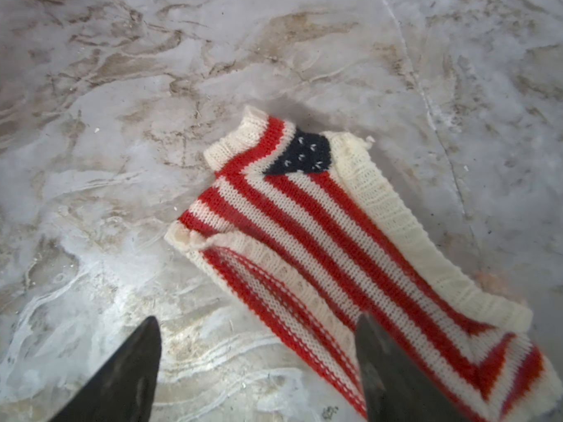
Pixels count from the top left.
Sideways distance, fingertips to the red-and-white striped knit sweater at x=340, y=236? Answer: 1.8 inches right
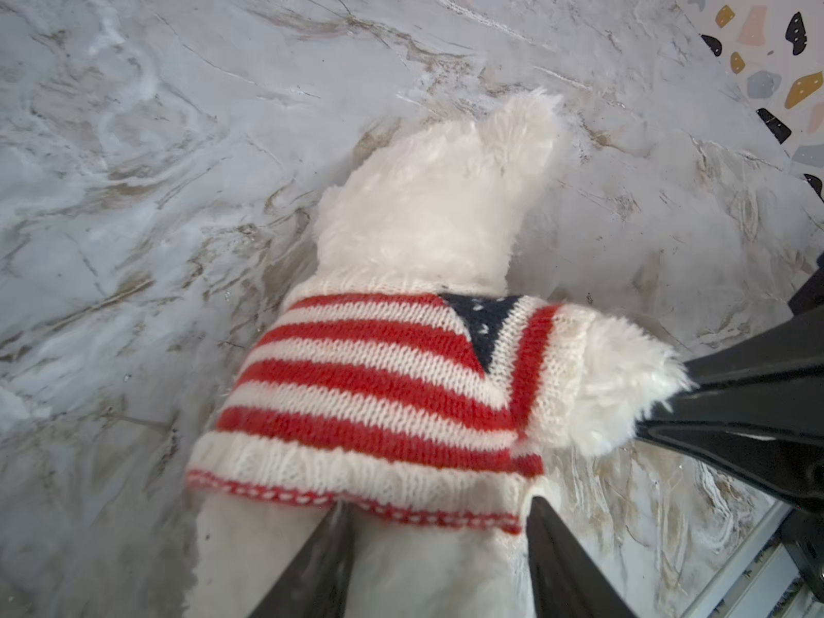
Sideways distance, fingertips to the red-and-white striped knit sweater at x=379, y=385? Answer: 0.6 inches left
